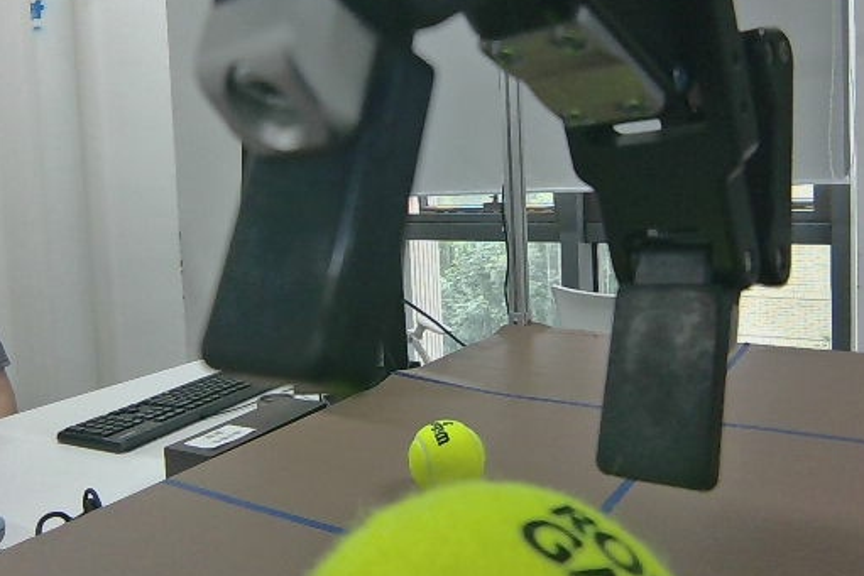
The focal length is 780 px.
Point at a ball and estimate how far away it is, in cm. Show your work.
Location: (447, 453)
Edges: (407, 459), (482, 444)
Size in the image = √((482 - 407)² + (459 - 444)²) = 76 px
Real size ≈ 6.7 cm
Distance = focal length × real size / size in the image = 780 × 6.7 / 76 = 68.8 cm
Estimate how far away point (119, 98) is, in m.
2.389
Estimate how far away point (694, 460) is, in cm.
18.5
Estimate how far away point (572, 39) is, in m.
0.132
